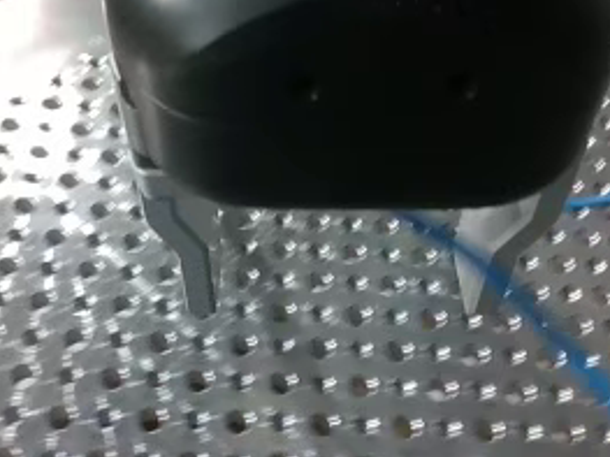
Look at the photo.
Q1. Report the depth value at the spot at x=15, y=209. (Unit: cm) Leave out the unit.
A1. 27.0

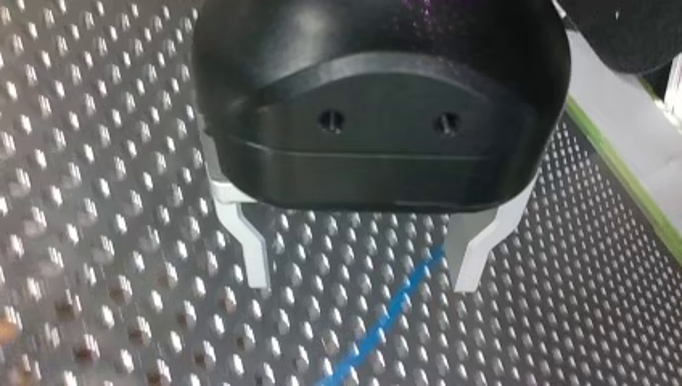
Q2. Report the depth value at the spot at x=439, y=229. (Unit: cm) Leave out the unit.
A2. 32.1

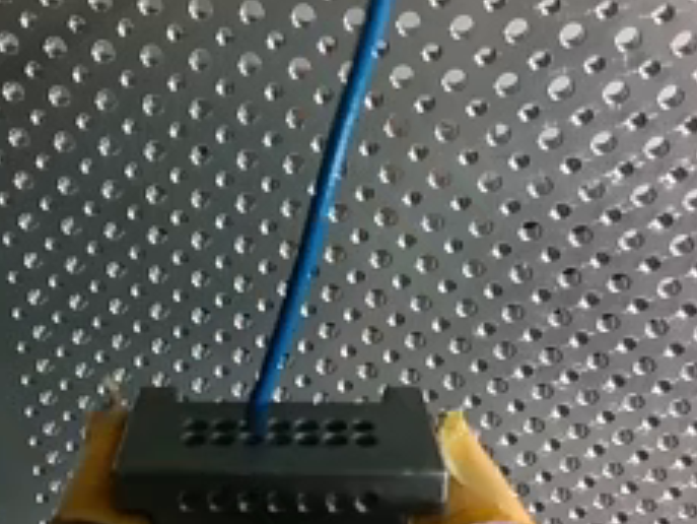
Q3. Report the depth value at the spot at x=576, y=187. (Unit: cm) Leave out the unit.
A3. 38.1

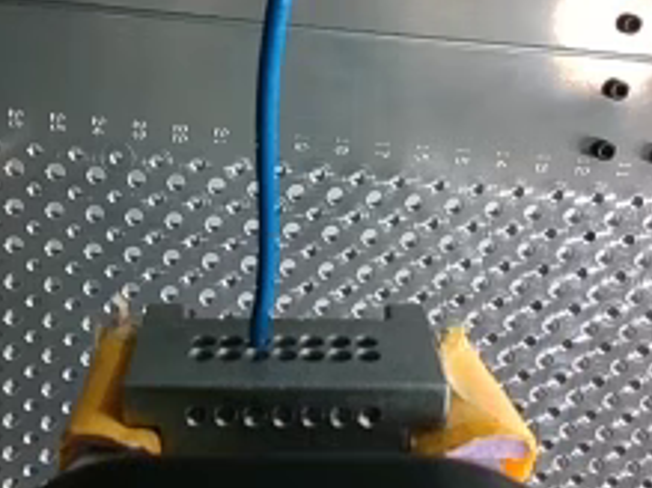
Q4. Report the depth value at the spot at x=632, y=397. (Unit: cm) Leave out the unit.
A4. 49.5

